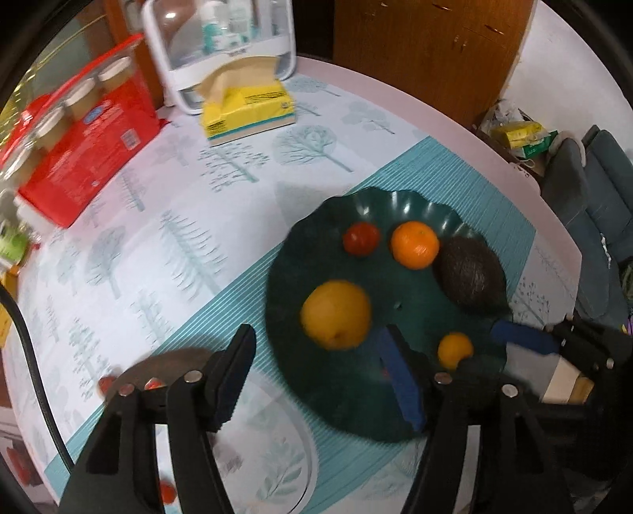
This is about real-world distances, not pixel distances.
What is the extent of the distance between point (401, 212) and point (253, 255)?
0.521 feet

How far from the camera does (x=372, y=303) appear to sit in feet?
0.695

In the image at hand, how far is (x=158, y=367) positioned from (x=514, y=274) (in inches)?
15.55

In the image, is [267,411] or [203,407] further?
[267,411]

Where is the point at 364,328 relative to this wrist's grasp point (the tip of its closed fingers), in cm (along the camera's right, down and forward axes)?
(3.6, 0.9, 4.0)

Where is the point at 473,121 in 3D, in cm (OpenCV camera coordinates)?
(106.0, -98.1, 115.1)

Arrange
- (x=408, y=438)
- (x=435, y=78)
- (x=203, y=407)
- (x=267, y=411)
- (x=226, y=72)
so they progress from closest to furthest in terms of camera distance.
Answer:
(x=203, y=407)
(x=408, y=438)
(x=267, y=411)
(x=226, y=72)
(x=435, y=78)

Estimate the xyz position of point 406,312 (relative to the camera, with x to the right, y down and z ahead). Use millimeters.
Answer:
(83, 41, 207)

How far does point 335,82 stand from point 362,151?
0.236m

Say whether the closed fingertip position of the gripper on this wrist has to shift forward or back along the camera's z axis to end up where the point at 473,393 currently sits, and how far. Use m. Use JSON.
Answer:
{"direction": "back", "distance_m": 0.067}

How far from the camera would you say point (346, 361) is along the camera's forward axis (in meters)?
0.193

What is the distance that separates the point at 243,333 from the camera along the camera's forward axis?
10.4 centimetres

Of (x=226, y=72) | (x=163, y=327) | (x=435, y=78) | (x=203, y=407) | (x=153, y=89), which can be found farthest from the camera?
(x=435, y=78)

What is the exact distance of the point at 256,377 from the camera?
0.636ft

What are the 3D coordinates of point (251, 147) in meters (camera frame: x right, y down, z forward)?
(-0.090, -0.170, 0.304)

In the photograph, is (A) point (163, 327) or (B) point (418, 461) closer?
(B) point (418, 461)

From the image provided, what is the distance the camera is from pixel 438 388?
68 millimetres

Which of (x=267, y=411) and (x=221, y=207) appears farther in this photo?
(x=221, y=207)

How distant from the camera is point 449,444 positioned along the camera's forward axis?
44mm

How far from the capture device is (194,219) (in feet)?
0.847

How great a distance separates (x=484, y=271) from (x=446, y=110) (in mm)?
1716

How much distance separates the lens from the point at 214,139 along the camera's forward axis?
29.7cm

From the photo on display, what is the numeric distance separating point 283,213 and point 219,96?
20.2cm

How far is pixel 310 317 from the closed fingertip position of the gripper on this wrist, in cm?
4.1

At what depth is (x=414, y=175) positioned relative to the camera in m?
0.282

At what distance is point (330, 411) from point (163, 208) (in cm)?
30.0

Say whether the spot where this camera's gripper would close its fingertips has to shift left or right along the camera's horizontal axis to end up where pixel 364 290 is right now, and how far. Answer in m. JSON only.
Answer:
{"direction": "right", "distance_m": 0.045}
